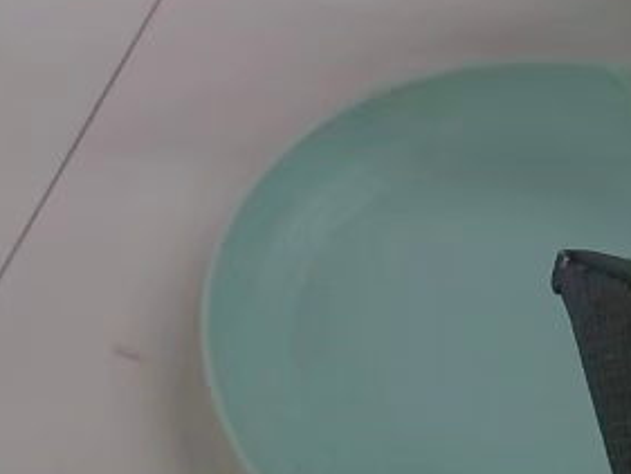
Q1. Find the depth of pixel (412, 194).
[A] 53.2 cm [B] 30.0 cm [C] 167.5 cm [D] 94.4 cm
A1. B

Q2. which of pixel (461, 463) and pixel (95, 356) does the camera see from farther away
[A] pixel (95, 356) [B] pixel (461, 463)
A2. A

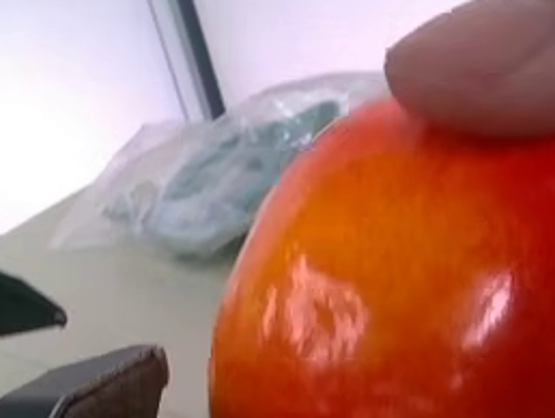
Q3. Find the depth of pixel (235, 363).
[A] 9.4 cm [B] 17.2 cm [C] 31.2 cm [D] 56.9 cm
A3. A

Q4. which of pixel (547, 378) and pixel (168, 251) does the camera see from farther away
[A] pixel (547, 378) [B] pixel (168, 251)
A4. B

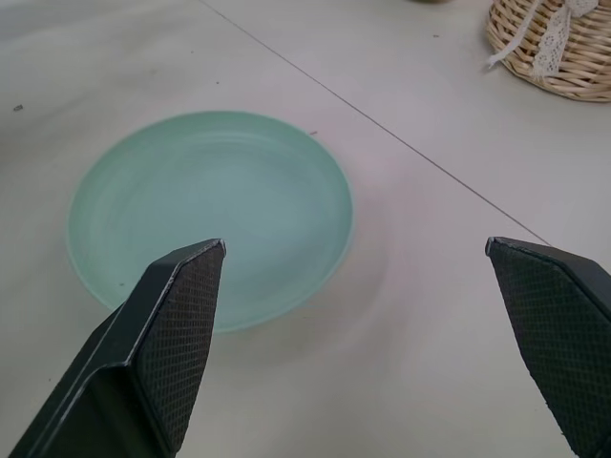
Q5. Find the depth of pixel (242, 209).
[A] 29.1 cm [B] 46.6 cm
A5. A

Q6. which of pixel (111, 330) and pixel (241, 162) does the camera see from farther away
[A] pixel (111, 330) [B] pixel (241, 162)
A6. B

